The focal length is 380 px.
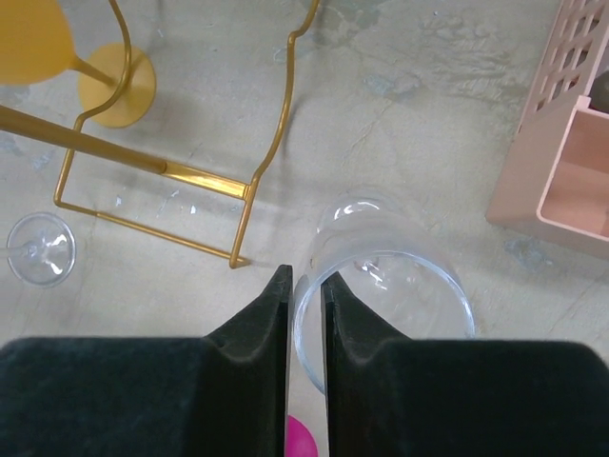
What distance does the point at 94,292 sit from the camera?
335 millimetres

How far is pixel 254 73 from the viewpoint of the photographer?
0.311 metres

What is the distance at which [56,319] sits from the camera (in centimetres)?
34.1

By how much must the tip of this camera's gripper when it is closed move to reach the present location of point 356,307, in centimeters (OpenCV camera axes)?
(1.3, 0.4, -5.0)

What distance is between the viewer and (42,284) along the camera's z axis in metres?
0.341

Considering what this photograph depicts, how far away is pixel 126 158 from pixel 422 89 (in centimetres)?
22.3

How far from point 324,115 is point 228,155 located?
0.087 m

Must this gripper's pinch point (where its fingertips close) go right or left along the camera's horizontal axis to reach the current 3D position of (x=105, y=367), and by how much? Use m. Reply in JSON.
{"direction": "left", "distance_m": 0.017}

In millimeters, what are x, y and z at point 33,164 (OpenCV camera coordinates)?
(-257, -64, 342)

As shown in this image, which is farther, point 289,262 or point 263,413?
point 289,262

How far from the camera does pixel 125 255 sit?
1.082ft

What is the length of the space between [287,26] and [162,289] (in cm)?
24.8

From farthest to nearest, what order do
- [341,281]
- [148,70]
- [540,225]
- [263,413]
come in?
[148,70] > [540,225] > [341,281] > [263,413]

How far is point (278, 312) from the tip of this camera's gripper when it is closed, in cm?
5.4

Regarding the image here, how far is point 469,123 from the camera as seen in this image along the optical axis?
0.945 feet

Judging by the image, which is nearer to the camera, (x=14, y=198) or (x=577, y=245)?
(x=577, y=245)

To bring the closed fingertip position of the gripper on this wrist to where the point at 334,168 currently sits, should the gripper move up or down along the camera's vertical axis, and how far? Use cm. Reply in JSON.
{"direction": "up", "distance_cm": 6.8}

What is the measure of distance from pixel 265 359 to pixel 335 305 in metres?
0.042

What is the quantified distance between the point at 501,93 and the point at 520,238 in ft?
0.367

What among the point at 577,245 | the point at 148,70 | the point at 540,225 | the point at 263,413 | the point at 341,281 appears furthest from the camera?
the point at 148,70

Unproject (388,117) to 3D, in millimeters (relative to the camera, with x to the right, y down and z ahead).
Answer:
(62, -92, 297)

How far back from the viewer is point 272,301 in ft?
0.338

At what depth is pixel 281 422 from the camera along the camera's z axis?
84 millimetres

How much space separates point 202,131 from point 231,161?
37mm

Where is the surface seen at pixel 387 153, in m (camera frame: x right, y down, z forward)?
(0.061, -0.063, 0.297)

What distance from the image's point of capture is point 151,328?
0.327m

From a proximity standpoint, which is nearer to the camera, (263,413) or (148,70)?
(263,413)
